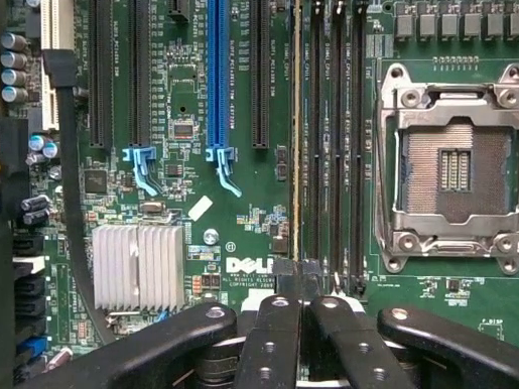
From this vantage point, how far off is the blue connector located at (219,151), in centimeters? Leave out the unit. 18.9
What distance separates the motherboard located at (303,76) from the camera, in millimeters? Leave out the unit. 199
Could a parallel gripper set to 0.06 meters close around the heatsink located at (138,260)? Yep
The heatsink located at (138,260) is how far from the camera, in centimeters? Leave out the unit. 20.3
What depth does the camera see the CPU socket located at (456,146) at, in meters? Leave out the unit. 0.194
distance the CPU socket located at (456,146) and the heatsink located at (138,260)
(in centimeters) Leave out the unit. 16.9
